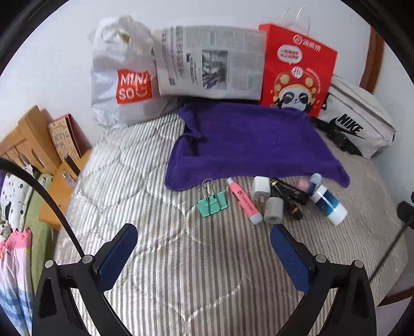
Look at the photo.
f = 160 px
From this photo, how wide is the white charger plug at x=261, y=188?
Answer:
2.9 centimeters wide.
Which of the purple towel at x=248, y=139 or the white charger plug at x=261, y=188 is the shorter distance from the camera?
Answer:
The closer one is the white charger plug.
